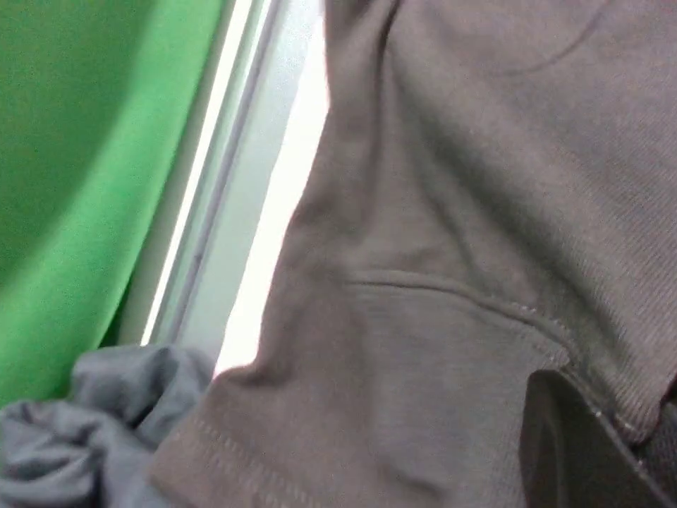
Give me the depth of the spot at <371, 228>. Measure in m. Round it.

The spot at <371, 228> sits about 0.18 meters away.

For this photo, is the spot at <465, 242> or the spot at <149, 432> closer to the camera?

The spot at <465, 242>, I think.

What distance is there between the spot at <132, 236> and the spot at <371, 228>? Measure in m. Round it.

They're about 0.10 meters apart.

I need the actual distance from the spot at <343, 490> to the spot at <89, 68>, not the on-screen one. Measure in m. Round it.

Around 0.15 meters.

